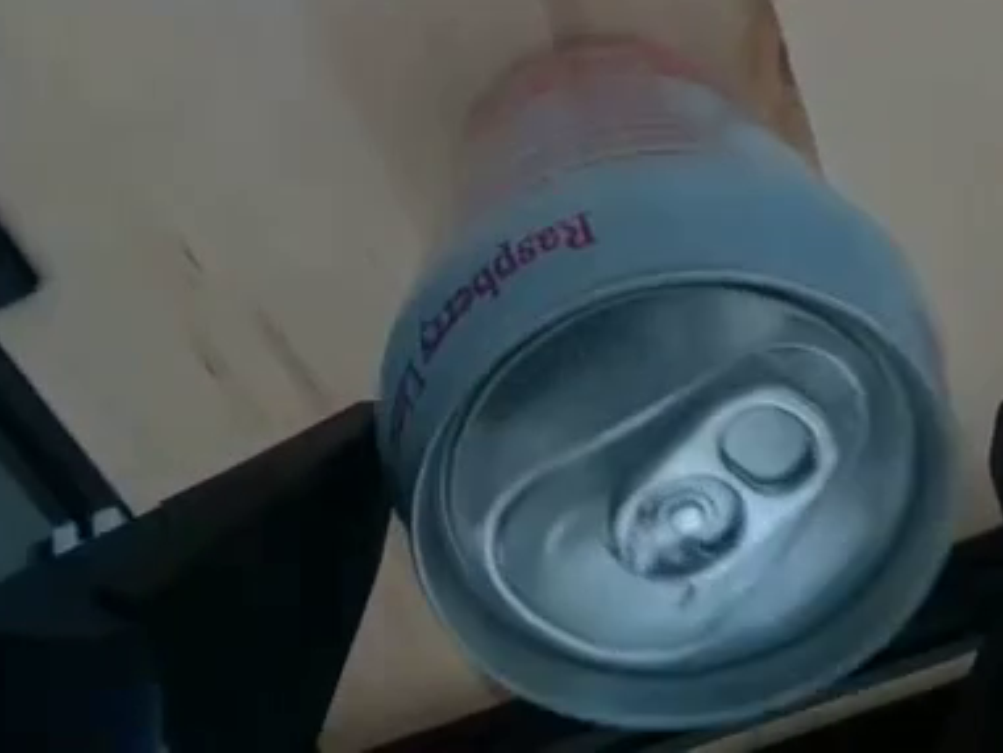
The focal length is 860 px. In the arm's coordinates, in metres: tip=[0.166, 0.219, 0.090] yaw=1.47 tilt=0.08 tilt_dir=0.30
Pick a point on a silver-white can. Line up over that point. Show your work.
Silver-white can: pixel (659, 438)
Where the gripper would land: (687, 431)
Gap right in the picture ~ -0.006 m
Gap up in the picture ~ 0.012 m
Picture right, in the arm's axes = (cos(yaw), sin(yaw)) = (cos(1.47), sin(1.47)) = (0.101, 0.995)
Picture up, in the arm's axes = (-sin(yaw), cos(yaw)) = (-0.995, 0.101)
Move = gap right * picture right + gap up * picture up = -0.006 * (0.101, 0.995) + 0.012 * (-0.995, 0.101) = (-0.013, -0.005) m
New position = tip + move = (0.166, 0.219) + (-0.013, -0.005) = (0.153, 0.214) m
Distance to move = sqrt((-0.013)**2 + (-0.005)**2) = 0.014 m
Lined up before the move (within 0.02 m)? 0.014 < 0.02, so yes
